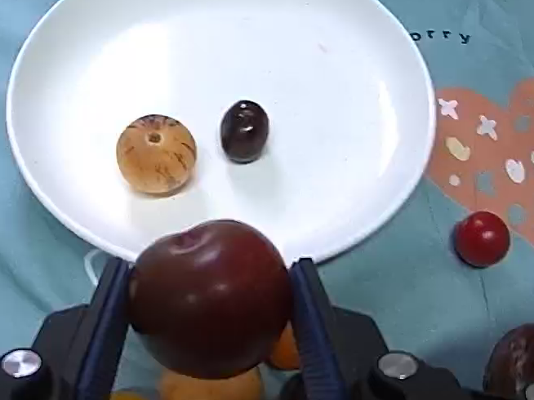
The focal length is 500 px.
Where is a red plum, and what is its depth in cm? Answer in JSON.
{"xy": [209, 296], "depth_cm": 10.2}
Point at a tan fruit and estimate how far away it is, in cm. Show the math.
Location: (156, 155)
Endpoints: (156, 114), (156, 197)
Size in the image = 197 − 114 = 83 px
Real size ≈ 4.3 cm
Distance = focal length × real size / size in the image = 500 × 4.3 / 83 = 25.9 cm
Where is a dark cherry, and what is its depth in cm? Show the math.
Location: (245, 131)
Endpoints: (244, 100), (244, 164)
Size in the image = 164 − 100 = 64 px
Real size ≈ 3.5 cm
Distance = focal length × real size / size in the image = 500 × 3.5 / 64 = 27.3 cm
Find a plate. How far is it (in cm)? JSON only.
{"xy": [362, 15], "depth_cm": 33.0}
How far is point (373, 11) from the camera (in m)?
0.324
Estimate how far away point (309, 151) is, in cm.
28.8
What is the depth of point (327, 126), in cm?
29.9
